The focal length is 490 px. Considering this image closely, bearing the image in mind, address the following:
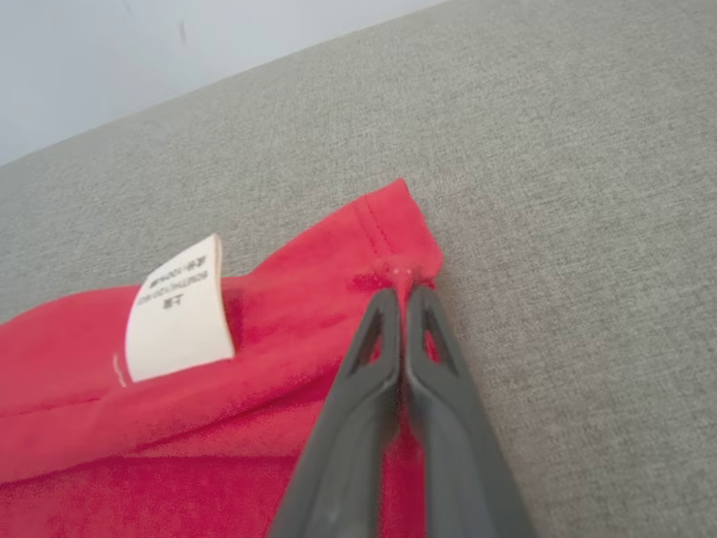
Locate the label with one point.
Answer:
[176, 312]

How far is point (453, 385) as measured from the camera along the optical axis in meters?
0.076

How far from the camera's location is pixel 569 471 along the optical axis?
0.103 meters

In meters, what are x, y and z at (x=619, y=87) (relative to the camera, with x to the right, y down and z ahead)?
(0.104, -0.073, 0.182)

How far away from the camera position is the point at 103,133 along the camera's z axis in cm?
35.5

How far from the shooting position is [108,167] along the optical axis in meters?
0.296

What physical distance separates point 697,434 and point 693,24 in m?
0.193

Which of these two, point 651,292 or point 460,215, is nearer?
point 651,292

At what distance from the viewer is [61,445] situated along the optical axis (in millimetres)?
150

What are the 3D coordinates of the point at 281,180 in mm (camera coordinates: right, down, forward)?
(-32, -38, 216)

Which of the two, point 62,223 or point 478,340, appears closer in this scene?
point 478,340

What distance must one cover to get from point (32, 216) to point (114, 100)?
303mm

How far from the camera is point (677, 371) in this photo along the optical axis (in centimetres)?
10.7

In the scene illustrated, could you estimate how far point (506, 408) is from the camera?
11.7cm

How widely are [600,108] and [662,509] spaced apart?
14.5cm

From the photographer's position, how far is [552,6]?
25.2 centimetres

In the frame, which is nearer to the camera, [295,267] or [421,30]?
[295,267]
